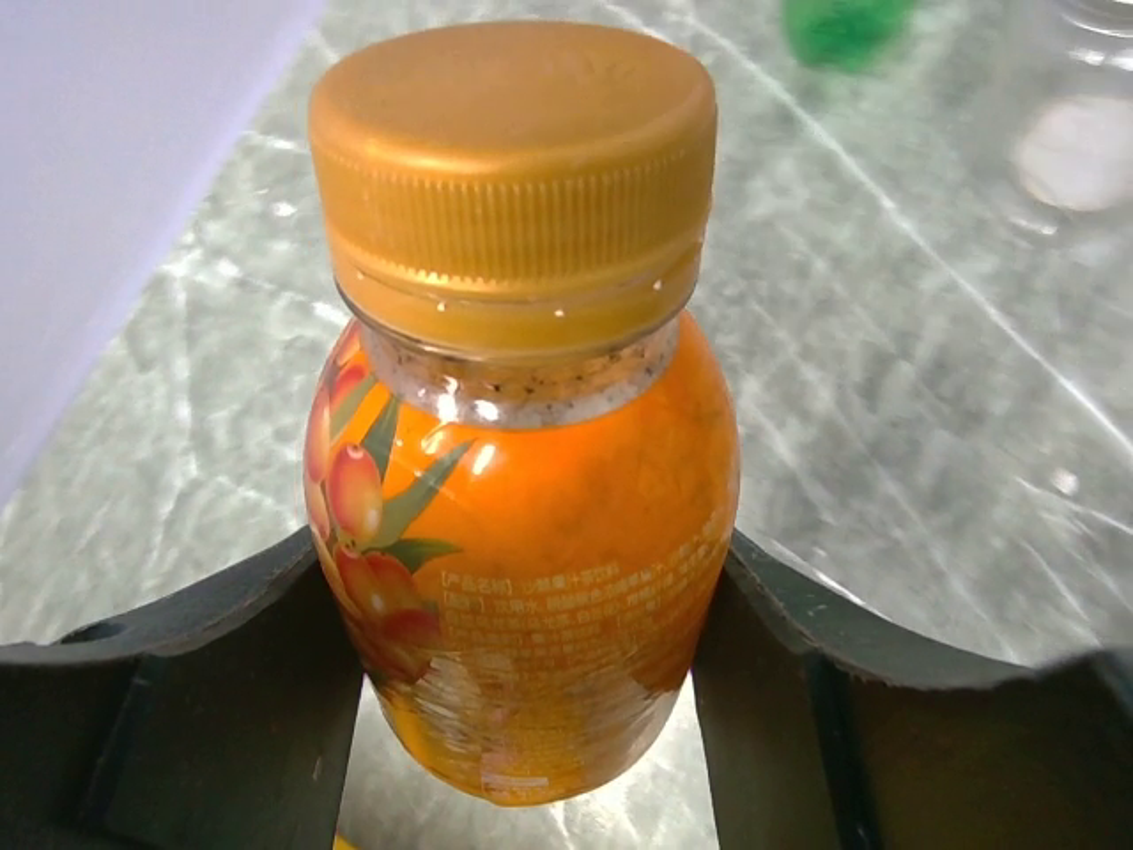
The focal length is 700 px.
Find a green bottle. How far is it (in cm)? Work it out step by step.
Location: (840, 34)
Endpoints: (786, 35), (894, 35)
Span in pixels = 894 − 786 = 108 px
True span ≈ 5.1 cm
Depth = focal length × true span ÷ span in pixels = 700 × 5.1 ÷ 108 = 33.1 cm
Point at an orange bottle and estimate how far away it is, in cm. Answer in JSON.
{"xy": [521, 459], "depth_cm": 7.6}
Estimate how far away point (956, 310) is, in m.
0.300
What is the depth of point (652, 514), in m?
0.082
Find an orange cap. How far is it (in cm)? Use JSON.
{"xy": [514, 172], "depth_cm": 5.8}
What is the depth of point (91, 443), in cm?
51.9
